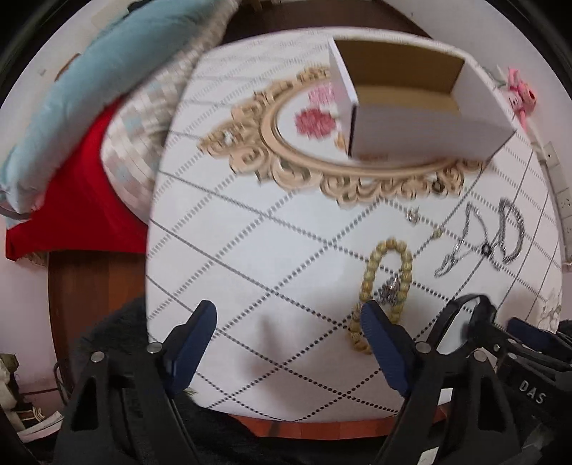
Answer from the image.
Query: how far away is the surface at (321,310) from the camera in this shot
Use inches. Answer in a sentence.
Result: Seen from the camera, the surface at (321,310) lies at a depth of 6.9 in.
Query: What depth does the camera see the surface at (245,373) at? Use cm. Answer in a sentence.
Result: The estimated depth of the surface at (245,373) from the camera is 17.3 cm.
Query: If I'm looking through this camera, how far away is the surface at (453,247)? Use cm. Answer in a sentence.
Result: The surface at (453,247) has a depth from the camera of 16.2 cm.
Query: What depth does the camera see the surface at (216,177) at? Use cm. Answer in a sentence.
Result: Seen from the camera, the surface at (216,177) lies at a depth of 21.6 cm.
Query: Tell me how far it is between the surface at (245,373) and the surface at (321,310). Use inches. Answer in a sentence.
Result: Taking depth into account, the surface at (245,373) and the surface at (321,310) are 3.6 in apart.
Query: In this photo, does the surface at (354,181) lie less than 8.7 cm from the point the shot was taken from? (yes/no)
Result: No
